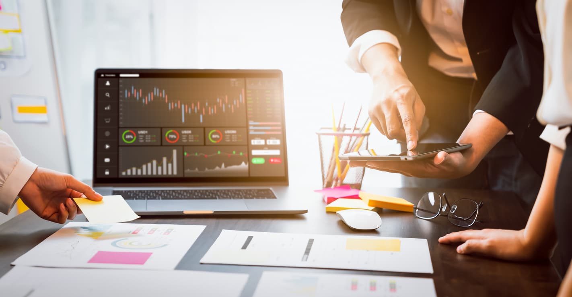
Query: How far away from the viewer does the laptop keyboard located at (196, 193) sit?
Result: 934 millimeters
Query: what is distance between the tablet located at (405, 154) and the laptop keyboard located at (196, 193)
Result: 368 millimeters
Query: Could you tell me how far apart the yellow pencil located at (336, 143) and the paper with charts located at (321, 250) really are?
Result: 348 millimeters
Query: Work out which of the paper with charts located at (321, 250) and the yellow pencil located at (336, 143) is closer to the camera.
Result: The paper with charts
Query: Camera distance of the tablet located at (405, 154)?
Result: 784 millimeters
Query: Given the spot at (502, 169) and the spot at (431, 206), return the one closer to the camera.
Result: The spot at (431, 206)
